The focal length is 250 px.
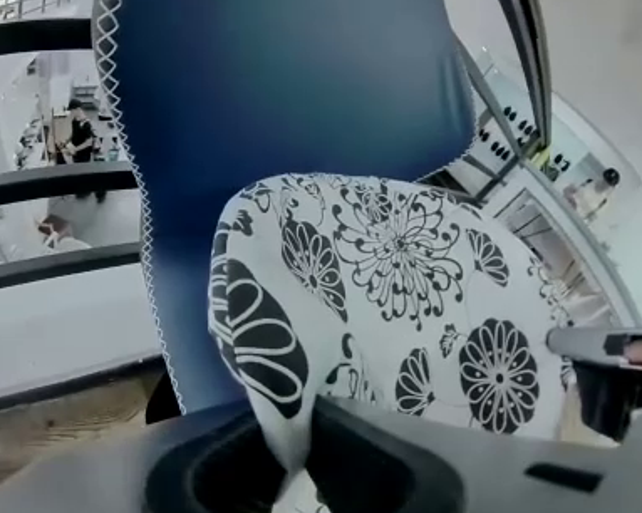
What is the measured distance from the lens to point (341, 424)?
2.84 inches

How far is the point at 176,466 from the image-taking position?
0.04m

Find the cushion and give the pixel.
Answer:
[398, 300]

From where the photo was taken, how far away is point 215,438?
5.8cm

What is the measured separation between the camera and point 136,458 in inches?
1.72

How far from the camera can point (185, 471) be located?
0.04 m

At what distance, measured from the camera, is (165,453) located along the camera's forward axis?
4.7 centimetres

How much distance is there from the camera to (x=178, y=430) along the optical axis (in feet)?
0.19
